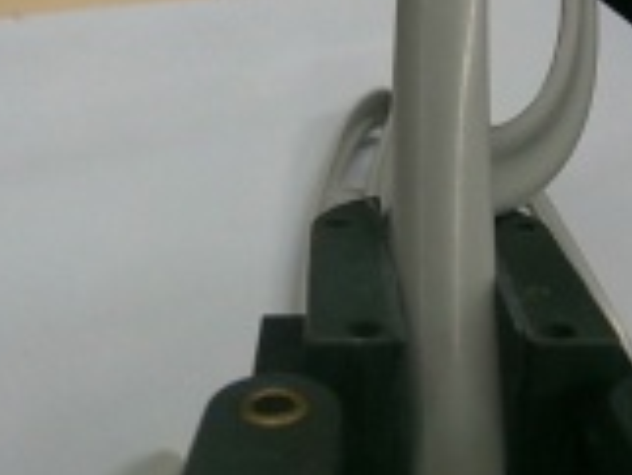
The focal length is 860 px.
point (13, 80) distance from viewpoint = 38 cm.
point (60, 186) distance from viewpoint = 34 cm.
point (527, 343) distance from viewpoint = 8 cm.
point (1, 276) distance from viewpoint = 30 cm.
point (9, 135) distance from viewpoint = 35 cm.
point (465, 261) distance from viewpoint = 9 cm.
